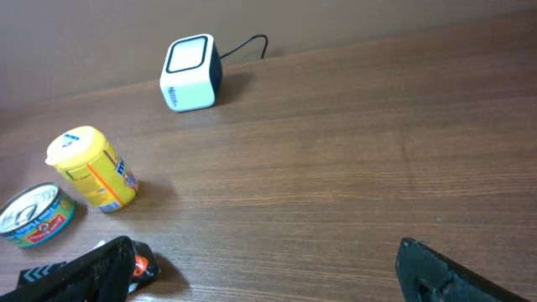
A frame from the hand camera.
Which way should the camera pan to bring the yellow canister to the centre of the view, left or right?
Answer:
Left.
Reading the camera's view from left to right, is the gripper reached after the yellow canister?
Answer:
Yes.
